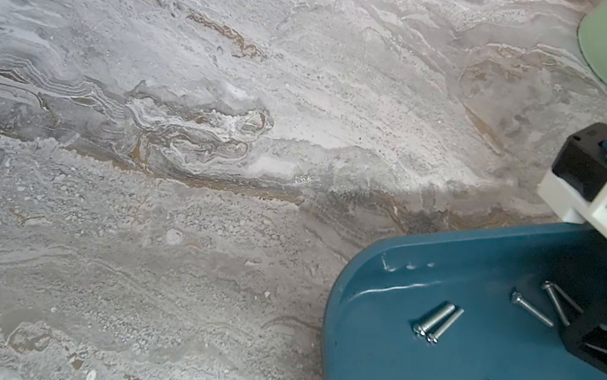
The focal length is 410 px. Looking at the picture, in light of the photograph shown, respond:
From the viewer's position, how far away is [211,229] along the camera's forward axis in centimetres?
27.1

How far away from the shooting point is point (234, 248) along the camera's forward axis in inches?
10.62

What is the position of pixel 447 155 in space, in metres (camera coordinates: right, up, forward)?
(0.115, 0.026, 0.323)

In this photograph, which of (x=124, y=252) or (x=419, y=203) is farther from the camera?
(x=419, y=203)

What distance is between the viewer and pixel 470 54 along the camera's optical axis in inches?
14.31

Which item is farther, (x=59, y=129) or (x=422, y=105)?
(x=422, y=105)

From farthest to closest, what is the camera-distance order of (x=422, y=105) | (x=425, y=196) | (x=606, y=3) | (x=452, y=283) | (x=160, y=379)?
(x=606, y=3) → (x=422, y=105) → (x=425, y=196) → (x=452, y=283) → (x=160, y=379)

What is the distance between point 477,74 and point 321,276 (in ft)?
0.731

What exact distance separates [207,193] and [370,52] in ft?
0.585

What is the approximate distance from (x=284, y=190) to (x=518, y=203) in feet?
0.608

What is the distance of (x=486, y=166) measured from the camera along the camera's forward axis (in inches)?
12.79

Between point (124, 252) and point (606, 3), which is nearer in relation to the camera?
point (124, 252)

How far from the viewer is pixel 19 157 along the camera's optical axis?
0.267 metres

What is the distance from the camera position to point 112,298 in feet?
0.813

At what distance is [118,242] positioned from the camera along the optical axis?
0.259 metres

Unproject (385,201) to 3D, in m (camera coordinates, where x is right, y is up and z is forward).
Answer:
(0.061, -0.008, 0.299)

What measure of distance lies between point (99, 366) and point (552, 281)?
304 mm

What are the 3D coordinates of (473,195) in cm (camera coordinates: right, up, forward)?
(13.2, -0.4, 31.4)

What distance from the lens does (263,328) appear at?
256mm

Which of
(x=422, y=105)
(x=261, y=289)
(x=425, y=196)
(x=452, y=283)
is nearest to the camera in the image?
(x=261, y=289)

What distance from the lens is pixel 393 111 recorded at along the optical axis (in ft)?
1.076

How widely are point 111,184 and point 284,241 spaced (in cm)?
11.9

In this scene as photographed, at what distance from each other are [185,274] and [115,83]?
14.0 centimetres
